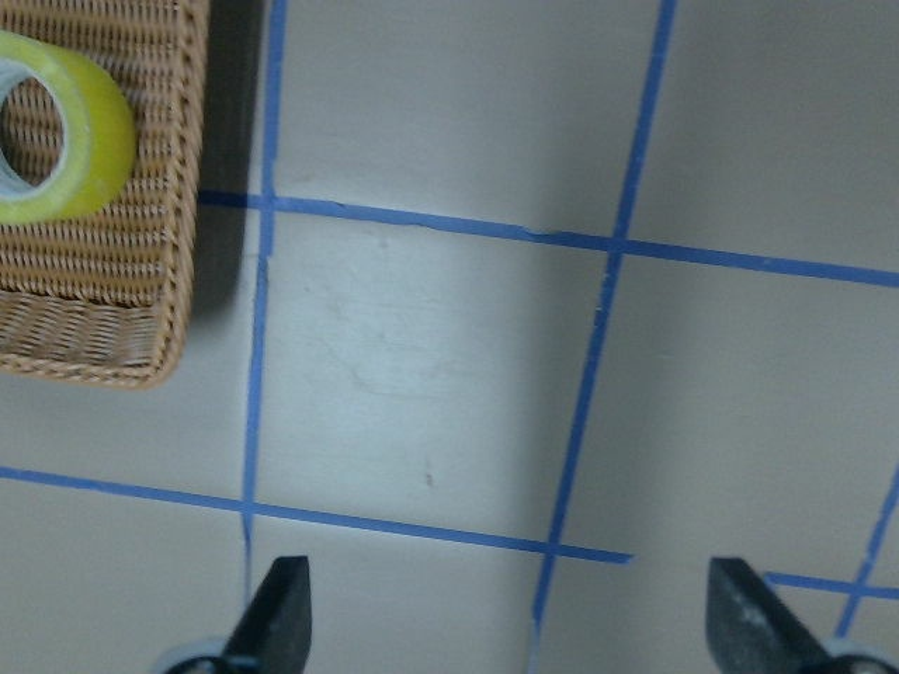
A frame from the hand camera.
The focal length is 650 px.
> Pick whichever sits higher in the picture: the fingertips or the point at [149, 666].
The fingertips.
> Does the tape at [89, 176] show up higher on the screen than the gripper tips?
Yep.
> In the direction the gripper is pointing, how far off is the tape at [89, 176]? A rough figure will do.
Approximately 24 cm.
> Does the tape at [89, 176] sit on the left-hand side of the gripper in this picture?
Yep.
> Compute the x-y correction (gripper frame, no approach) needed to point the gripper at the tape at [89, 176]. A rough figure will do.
Left 23 cm and up 13 cm.
